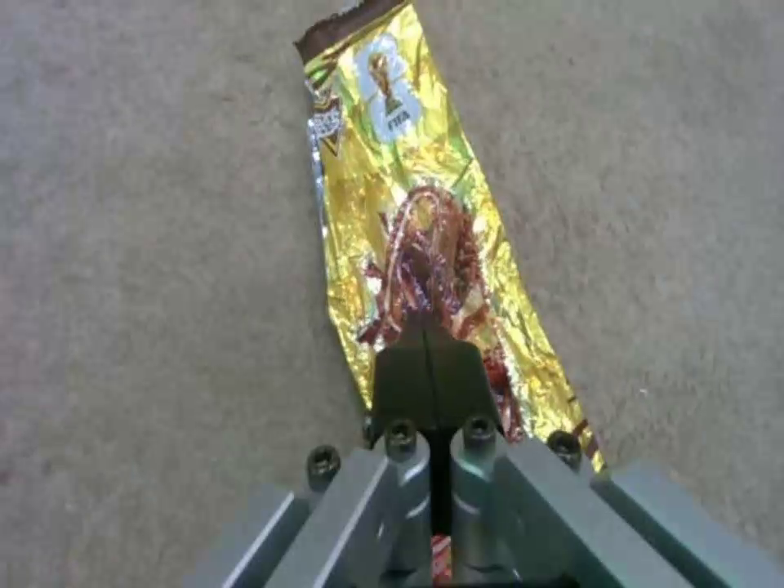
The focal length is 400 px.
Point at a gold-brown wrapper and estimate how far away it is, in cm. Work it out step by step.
Location: (412, 227)
Endpoints: (327, 299), (502, 226)
Size in pixels = √((502 - 327)² + (299 - 226)²) = 190 px
Real size ≈ 7.0 cm
Depth = focal length · real size / size in pixels = 400 · 7.0 / 190 = 14.7 cm
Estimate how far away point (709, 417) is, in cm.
16.6
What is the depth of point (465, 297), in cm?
15.2
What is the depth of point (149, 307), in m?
0.13
